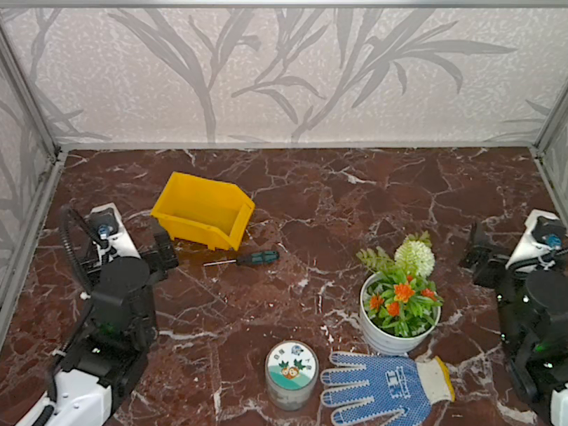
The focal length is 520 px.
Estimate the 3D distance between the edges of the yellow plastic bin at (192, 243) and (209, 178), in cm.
14.1
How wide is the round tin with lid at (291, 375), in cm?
8.4
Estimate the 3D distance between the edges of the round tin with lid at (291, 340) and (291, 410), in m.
0.110
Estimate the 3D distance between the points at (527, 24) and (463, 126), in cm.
28.0
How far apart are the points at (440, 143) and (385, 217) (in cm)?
29.6
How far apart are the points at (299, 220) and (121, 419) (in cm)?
50.5
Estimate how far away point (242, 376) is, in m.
0.888
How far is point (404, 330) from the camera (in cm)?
81.6
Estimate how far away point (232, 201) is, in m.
1.039
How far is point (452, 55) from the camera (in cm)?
109.4
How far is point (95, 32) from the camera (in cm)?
104.0
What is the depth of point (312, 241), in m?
1.071
